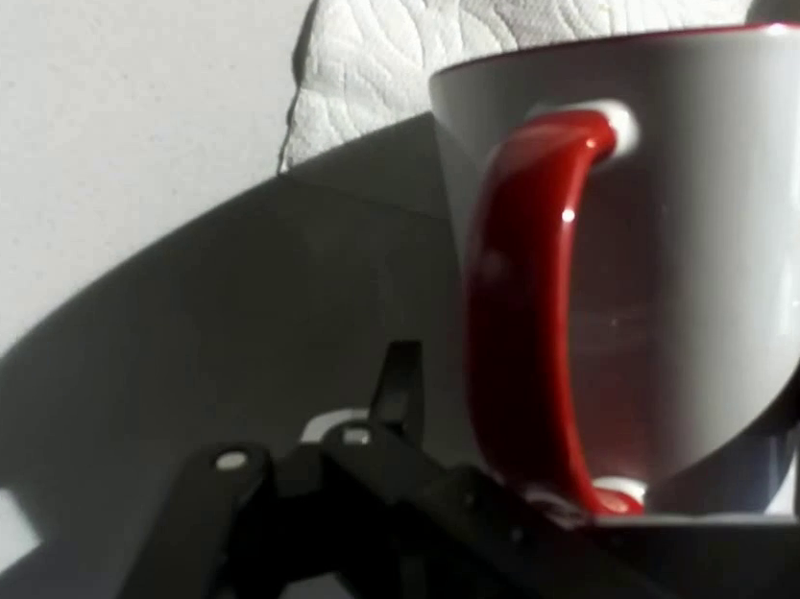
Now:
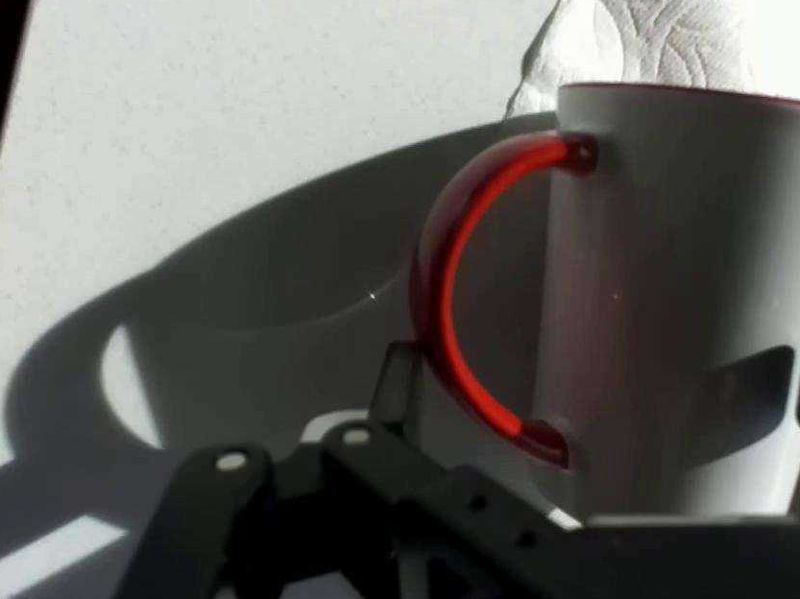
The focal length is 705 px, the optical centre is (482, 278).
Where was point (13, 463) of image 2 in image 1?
out of view
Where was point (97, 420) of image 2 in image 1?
out of view
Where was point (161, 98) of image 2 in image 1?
out of view
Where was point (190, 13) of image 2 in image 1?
out of view
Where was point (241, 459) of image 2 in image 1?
on the gripper
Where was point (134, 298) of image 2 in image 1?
out of view
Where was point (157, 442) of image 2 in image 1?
out of view
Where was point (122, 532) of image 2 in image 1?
out of view
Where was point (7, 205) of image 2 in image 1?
out of view
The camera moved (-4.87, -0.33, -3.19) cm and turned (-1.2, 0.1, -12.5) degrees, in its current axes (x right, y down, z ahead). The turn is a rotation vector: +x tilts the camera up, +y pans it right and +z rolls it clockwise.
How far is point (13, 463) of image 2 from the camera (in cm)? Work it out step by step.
Same point in image 1: out of view, so can't triangulate
Estimated depth ≈ 18.3 cm
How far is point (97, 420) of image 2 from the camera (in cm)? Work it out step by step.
Same point in image 1: out of view, so can't triangulate
Estimated depth ≈ 18.9 cm
